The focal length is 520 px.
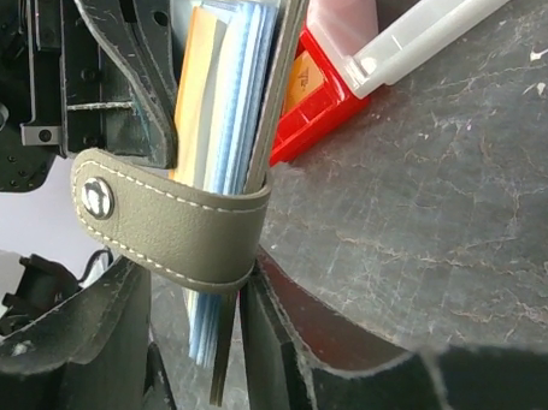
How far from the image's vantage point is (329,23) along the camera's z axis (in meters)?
0.393

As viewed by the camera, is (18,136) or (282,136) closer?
(18,136)

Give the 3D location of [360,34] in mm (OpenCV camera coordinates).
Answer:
(67, -135, 420)

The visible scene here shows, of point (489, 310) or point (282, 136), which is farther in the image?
point (282, 136)

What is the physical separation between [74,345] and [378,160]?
328 millimetres

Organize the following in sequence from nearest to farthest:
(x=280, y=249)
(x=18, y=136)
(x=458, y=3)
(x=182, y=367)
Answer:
(x=18, y=136)
(x=458, y=3)
(x=280, y=249)
(x=182, y=367)

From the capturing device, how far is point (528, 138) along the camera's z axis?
0.954 feet

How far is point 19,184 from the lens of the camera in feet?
1.112

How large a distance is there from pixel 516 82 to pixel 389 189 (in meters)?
0.095

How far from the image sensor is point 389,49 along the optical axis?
1.198 ft

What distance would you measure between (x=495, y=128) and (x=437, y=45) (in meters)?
0.089

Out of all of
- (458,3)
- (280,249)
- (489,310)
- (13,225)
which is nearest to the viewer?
(489,310)

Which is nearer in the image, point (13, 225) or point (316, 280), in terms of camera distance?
point (316, 280)

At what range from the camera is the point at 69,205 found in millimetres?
812

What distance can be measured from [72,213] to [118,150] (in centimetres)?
66.3

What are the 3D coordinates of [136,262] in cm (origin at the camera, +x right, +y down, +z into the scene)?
(-3.2, 1.4, 11.9)

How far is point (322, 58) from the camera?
38.7 centimetres

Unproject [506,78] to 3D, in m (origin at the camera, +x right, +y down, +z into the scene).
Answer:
(0.134, -0.074, 0.323)

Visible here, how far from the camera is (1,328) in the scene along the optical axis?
1.556 feet

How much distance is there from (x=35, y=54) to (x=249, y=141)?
0.172 metres

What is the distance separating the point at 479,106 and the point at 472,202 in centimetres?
6.6

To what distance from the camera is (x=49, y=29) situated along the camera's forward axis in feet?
0.725

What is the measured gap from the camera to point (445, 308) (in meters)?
0.281
